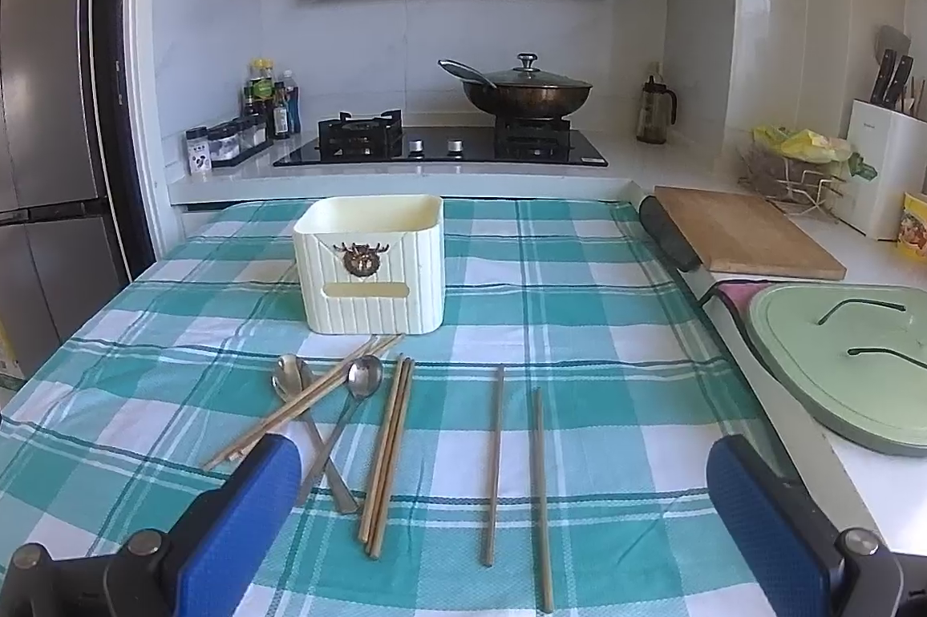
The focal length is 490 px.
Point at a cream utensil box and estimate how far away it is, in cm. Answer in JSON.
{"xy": [370, 255], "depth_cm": 49.3}
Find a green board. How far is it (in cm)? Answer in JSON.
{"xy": [895, 367], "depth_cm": 35.5}
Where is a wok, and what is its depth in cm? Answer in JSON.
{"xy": [525, 92], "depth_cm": 102.3}
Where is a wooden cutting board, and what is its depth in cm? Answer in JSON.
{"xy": [739, 233], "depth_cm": 63.3}
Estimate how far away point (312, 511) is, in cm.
32.6
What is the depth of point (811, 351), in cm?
39.0
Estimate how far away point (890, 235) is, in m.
0.715
